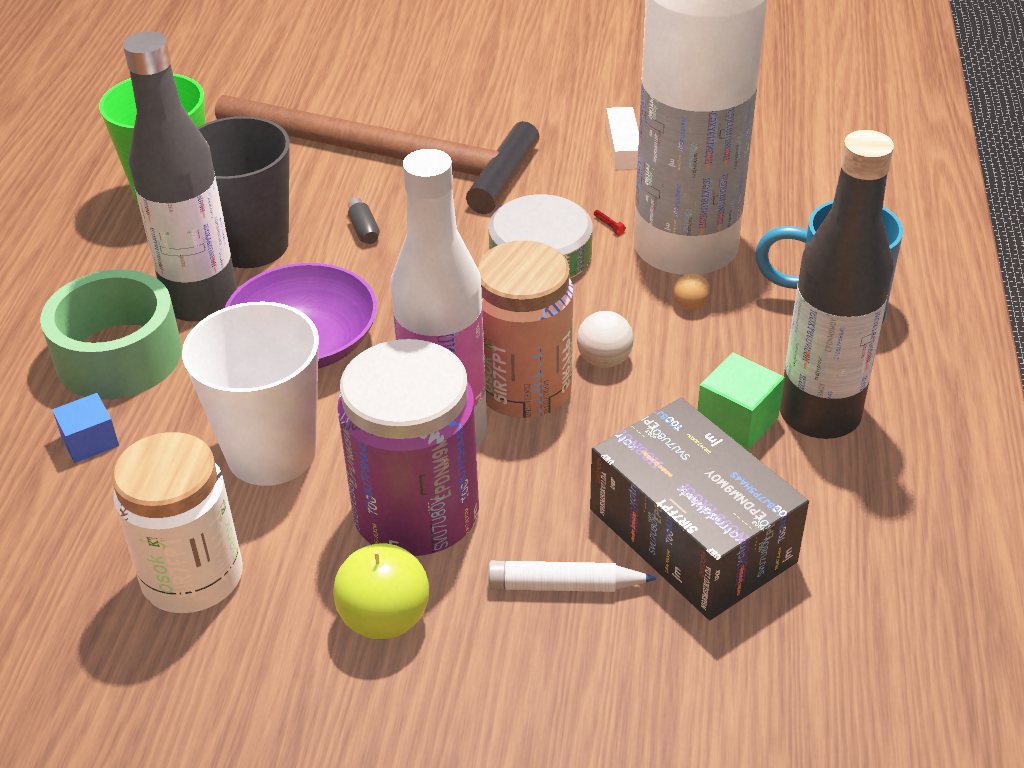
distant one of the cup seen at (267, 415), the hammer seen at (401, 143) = The hammer.
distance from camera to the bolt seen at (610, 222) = 47.0 inches.
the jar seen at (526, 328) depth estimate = 38.1 inches.
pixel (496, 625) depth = 35.3 inches.
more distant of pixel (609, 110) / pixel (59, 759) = Pixel (609, 110).
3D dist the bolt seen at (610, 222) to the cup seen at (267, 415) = 15.5 inches.
